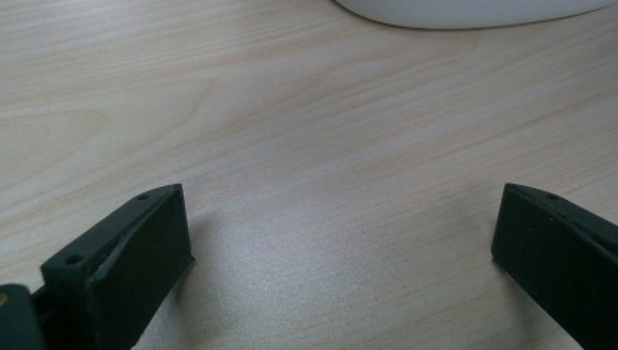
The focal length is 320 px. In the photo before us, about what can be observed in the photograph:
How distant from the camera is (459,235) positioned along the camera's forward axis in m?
0.106

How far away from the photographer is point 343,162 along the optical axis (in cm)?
11.9

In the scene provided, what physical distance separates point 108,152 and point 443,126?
131 millimetres

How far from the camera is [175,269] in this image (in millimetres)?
81

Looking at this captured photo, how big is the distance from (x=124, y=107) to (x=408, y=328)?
13.4cm

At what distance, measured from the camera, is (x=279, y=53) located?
0.143m

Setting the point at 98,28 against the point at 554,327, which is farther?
the point at 98,28

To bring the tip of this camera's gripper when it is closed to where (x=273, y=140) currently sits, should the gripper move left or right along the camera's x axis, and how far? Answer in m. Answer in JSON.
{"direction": "left", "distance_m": 0.023}

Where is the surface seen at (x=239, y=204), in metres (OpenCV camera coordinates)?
(-0.024, 0.010, 0.111)

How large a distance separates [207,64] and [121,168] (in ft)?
0.188

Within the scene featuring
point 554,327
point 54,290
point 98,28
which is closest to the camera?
point 54,290

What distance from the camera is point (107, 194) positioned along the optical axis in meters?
0.113

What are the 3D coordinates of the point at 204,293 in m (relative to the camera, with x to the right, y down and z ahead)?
(-0.033, 0.037, 0.099)

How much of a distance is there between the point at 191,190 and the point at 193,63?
0.062 m

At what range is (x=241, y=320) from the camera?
95mm

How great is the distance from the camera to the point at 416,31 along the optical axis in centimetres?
15.0

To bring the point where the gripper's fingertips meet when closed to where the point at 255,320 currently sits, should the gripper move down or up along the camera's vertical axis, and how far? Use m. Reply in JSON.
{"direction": "down", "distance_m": 0.036}

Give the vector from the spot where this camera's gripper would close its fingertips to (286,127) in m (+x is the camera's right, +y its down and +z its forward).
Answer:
(-0.019, -0.026, 0.012)

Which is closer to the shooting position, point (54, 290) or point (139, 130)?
point (54, 290)

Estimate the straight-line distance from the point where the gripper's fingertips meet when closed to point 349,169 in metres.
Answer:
0.011

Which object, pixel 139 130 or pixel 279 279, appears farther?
pixel 139 130

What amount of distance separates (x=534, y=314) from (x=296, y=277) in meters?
0.073

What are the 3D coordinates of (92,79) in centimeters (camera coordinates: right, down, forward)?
(-9.4, -4.2, 13.6)

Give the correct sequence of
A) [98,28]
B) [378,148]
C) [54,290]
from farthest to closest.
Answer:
[98,28]
[378,148]
[54,290]

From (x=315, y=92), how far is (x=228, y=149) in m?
0.044

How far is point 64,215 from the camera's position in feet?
0.358

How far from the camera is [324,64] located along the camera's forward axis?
14.0 cm
